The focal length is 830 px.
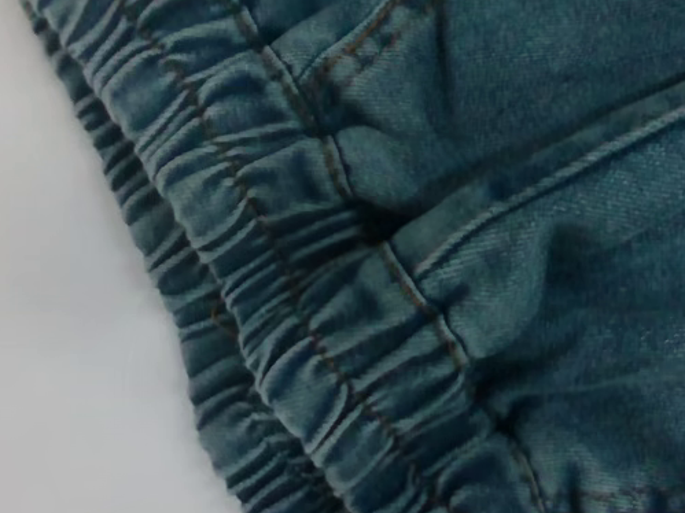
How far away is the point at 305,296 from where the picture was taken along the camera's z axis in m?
0.209

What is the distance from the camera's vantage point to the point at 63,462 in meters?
0.225

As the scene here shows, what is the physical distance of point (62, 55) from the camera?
22.4cm

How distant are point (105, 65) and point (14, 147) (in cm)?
3.8

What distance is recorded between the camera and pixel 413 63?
21.6 cm

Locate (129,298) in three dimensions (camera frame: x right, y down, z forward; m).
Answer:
(-0.057, 0.011, 0.225)

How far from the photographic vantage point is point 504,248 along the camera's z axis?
201 mm

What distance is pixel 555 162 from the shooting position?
0.205 m

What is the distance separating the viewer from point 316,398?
0.204m

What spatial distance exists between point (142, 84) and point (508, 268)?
102 mm

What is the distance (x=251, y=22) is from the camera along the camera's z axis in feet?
0.706

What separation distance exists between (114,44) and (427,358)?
0.111 metres

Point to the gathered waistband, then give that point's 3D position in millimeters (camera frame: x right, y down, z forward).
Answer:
(294, 346), at (-12, 22, 205)

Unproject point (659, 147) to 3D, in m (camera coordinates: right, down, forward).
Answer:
(0.076, -0.026, 0.203)

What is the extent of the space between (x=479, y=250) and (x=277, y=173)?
0.053 metres
